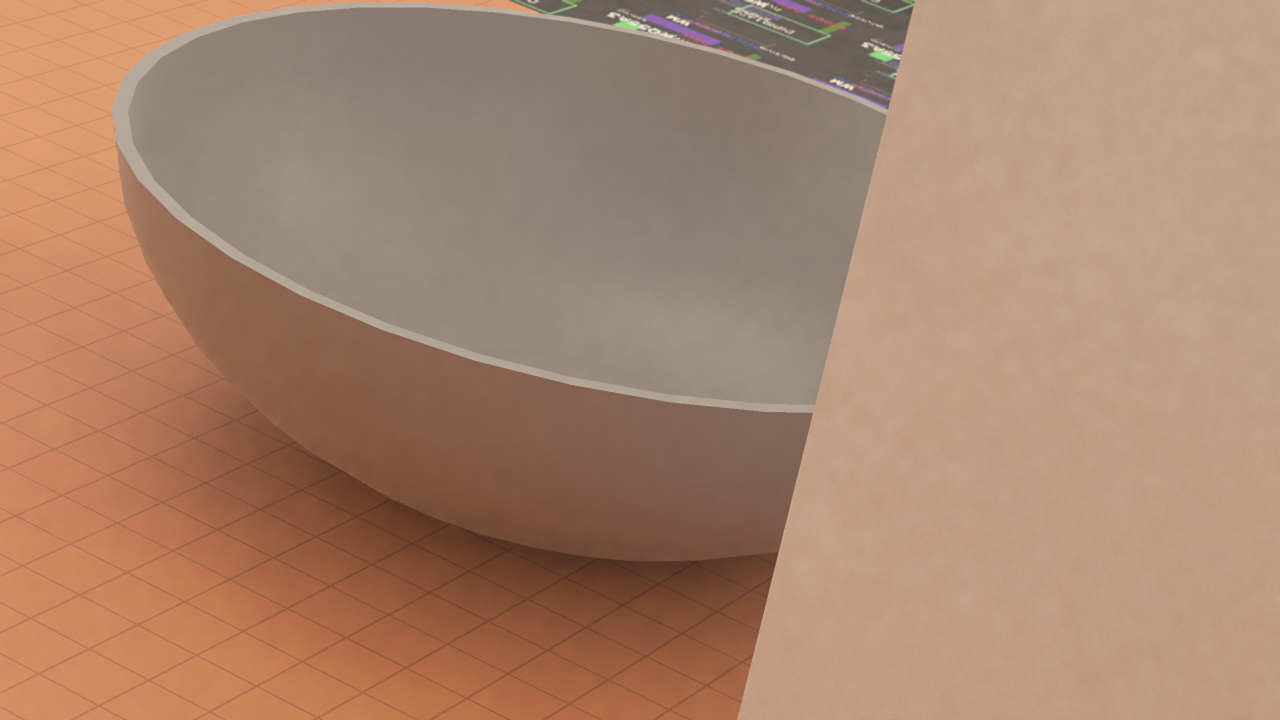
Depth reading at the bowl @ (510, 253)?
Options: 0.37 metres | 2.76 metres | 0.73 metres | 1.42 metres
0.73 metres
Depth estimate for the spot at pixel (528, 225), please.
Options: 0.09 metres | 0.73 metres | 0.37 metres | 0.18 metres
0.73 metres
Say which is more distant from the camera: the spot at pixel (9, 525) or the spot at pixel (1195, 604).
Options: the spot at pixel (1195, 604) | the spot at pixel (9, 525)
the spot at pixel (9, 525)
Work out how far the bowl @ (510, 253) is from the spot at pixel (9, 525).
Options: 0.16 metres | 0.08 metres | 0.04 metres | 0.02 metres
0.16 metres
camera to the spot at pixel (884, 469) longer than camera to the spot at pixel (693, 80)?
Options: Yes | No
No
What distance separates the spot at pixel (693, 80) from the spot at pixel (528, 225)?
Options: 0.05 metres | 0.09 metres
0.05 metres
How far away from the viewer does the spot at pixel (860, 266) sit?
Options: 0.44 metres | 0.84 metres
0.44 metres
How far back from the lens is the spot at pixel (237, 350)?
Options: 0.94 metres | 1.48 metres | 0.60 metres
0.60 metres
